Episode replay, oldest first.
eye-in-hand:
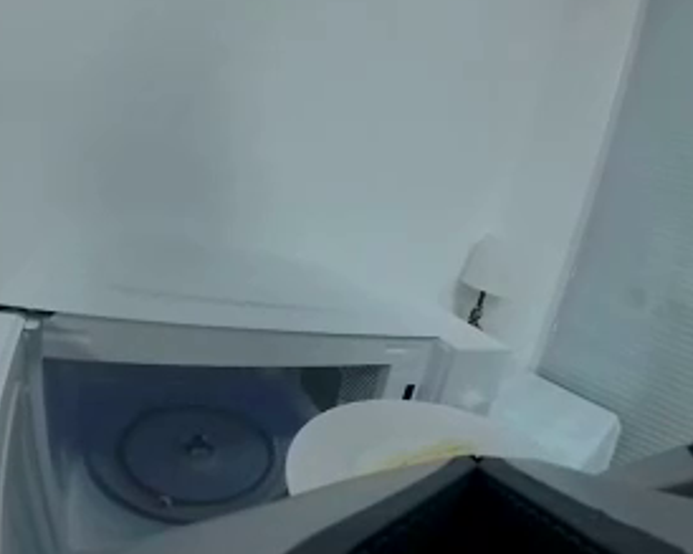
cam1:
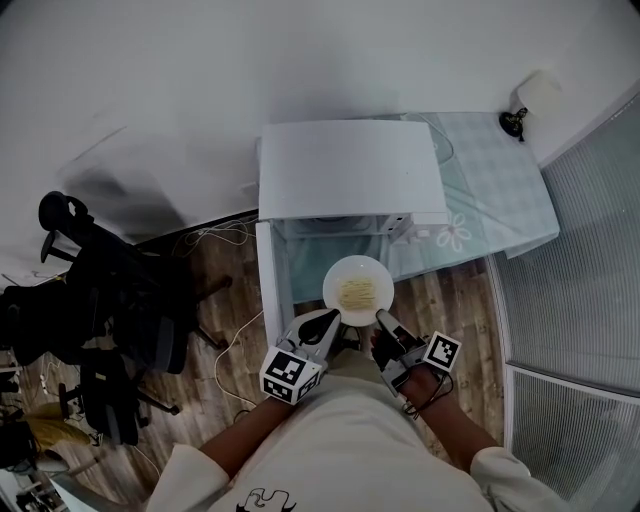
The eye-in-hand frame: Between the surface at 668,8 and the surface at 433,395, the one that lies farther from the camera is the surface at 668,8.
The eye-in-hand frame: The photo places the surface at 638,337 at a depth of 0.85 metres.
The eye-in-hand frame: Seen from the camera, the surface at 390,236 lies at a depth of 0.95 metres.
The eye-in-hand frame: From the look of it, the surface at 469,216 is 1.08 metres from the camera.
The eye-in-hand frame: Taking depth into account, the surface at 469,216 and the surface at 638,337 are 0.62 metres apart.
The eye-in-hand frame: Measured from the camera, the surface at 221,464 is 0.43 metres away.
